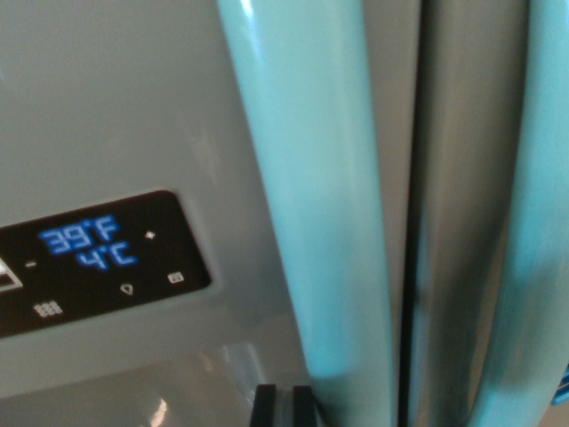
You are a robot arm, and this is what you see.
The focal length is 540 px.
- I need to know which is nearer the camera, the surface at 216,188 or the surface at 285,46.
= surface at 285,46
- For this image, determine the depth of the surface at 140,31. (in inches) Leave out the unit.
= 4.5
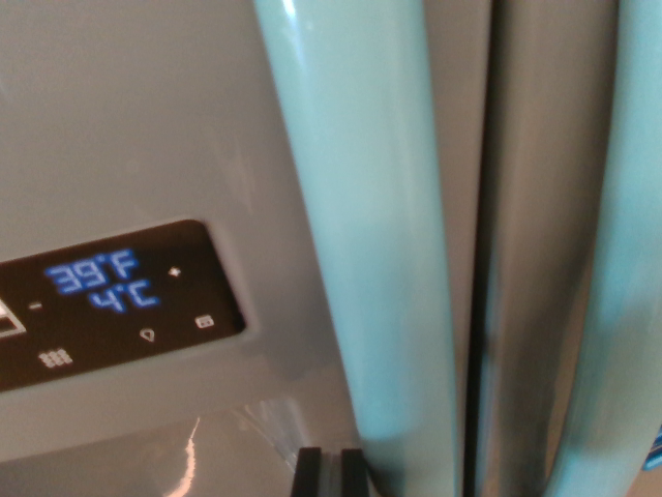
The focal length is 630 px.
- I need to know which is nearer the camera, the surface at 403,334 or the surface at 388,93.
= surface at 388,93
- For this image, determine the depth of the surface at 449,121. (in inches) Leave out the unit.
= 4.5
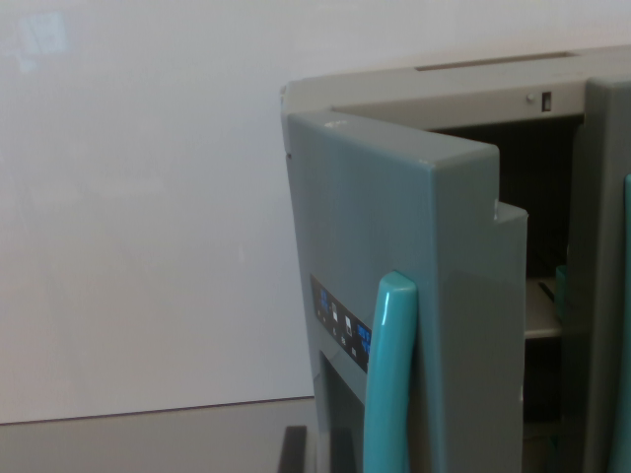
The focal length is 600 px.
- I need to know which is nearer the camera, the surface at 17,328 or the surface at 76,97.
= surface at 76,97
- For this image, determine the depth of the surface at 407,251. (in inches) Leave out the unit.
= 9.7
